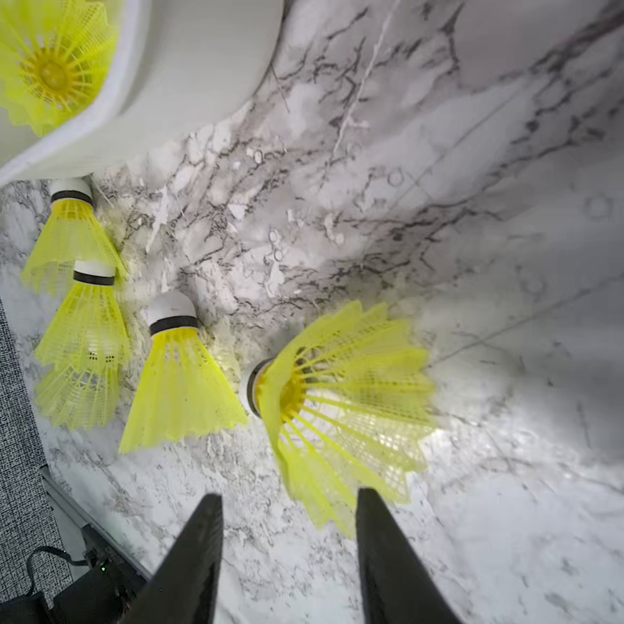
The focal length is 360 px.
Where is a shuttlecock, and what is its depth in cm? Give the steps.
Position in the image: (187, 403)
Edges: (153, 301), (184, 436)
Span in pixels = sqrt((184 - 153)^2 + (436 - 301)^2) = 139 px
Physical span: about 7.1 cm
Distance = focal length * physical span / span in pixels = 360 * 7.1 / 139 = 18.4 cm
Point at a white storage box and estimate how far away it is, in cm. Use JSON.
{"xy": [194, 52], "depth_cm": 10.8}
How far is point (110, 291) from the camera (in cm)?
26.3
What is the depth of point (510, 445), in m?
0.114
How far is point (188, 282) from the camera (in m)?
0.213
